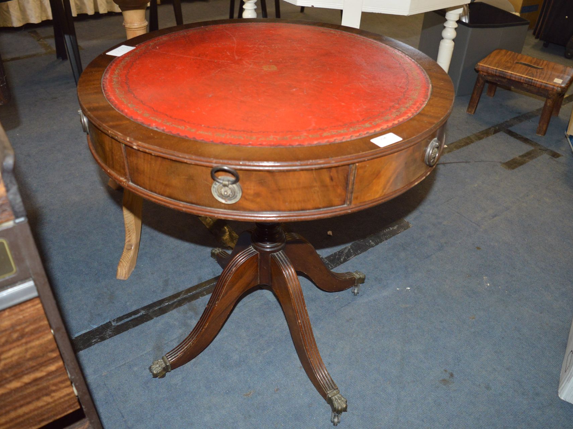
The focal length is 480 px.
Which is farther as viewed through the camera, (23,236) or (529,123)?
(529,123)

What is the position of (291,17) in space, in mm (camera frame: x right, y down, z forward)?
(50, -1912, 4700)

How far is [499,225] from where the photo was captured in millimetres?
2189

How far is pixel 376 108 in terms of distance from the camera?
3.75 ft

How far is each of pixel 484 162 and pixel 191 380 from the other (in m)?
1.96

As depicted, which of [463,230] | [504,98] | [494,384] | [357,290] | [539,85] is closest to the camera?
[494,384]

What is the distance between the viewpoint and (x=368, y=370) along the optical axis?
155 cm

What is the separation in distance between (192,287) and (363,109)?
1.03 metres

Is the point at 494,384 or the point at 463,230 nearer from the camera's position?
the point at 494,384

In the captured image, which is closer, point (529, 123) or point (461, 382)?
point (461, 382)

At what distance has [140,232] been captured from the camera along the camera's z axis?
196 centimetres

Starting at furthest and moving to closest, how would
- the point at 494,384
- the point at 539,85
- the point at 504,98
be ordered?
1. the point at 504,98
2. the point at 539,85
3. the point at 494,384

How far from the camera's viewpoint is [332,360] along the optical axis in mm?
1583

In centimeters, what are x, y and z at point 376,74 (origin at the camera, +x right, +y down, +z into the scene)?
(25, -39, 132)

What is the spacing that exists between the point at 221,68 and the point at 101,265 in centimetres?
100

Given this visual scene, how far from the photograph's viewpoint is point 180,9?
3.07 meters

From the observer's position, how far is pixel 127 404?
144 cm

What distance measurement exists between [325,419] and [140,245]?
1.06 metres

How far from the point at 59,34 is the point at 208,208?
3.07 meters

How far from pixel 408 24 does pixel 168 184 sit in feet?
14.3

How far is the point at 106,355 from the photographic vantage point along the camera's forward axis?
1583 mm

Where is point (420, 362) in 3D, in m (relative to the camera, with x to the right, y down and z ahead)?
(0.44, 0.49, 1.58)

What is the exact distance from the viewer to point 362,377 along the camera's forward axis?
1.53 m
